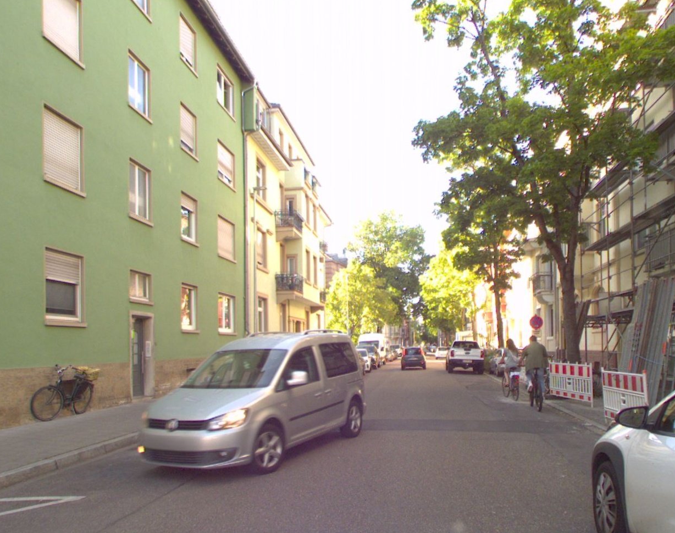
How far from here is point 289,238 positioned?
30866 millimetres

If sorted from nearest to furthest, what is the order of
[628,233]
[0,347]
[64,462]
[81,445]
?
[64,462] < [81,445] < [0,347] < [628,233]

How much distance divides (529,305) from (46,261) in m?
32.2

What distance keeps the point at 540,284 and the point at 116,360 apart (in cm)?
2700

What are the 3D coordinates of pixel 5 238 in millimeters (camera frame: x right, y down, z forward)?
(-6244, -481, 10243)

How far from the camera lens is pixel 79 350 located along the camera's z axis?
12.0 metres

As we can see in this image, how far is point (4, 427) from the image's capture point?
9607mm

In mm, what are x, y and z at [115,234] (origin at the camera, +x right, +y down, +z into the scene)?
(-5681, -733, 13907)

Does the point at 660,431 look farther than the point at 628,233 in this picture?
No

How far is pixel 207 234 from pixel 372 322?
1820 inches

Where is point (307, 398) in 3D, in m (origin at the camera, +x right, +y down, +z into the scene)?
(-0.43, 1.89, 7.49)

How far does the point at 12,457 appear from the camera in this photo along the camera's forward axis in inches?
288

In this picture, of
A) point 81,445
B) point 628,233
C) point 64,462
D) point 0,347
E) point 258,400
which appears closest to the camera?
point 258,400

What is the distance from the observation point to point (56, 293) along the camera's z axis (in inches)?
462

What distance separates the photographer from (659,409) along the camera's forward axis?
331cm

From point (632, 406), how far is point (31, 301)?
10938mm

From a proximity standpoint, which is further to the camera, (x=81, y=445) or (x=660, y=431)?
(x=81, y=445)

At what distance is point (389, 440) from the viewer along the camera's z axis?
27.2 ft

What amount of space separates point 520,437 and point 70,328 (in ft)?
31.7

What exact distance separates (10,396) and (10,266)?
2.44 m

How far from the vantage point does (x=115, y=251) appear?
13854mm

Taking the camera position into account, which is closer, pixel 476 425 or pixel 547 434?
pixel 547 434

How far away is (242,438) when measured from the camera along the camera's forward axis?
6.19m
